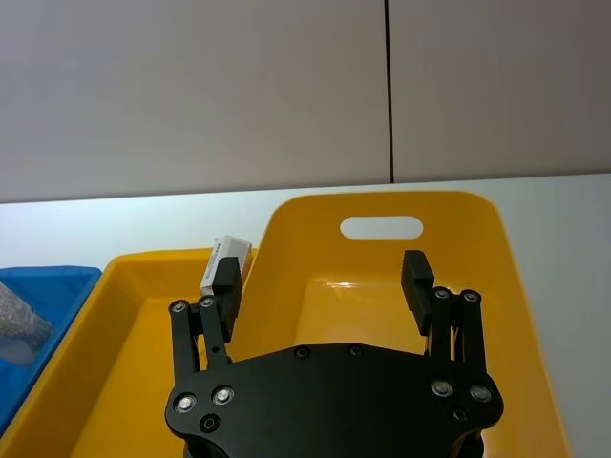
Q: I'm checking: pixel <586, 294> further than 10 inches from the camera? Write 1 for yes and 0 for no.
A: 1
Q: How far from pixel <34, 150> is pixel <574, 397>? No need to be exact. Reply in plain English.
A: Between pixel <574, 397> and pixel <34, 150>, the distance is 30 inches.
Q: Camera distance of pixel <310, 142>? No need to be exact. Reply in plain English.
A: The z-distance from the camera to pixel <310, 142> is 20 inches.
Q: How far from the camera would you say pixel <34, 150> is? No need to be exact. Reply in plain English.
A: Along the camera's viewing axis, pixel <34, 150> is 23 inches out.
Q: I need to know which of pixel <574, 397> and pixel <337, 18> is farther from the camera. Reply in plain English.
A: Of the pair pixel <574, 397> and pixel <337, 18>, the one farther out is pixel <337, 18>.
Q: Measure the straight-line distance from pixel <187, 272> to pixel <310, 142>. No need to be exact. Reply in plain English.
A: As the crow flies, pixel <187, 272> to pixel <310, 142> is 9 inches.
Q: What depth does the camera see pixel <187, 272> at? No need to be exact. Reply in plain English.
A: The camera sees pixel <187, 272> at a depth of 16 inches.
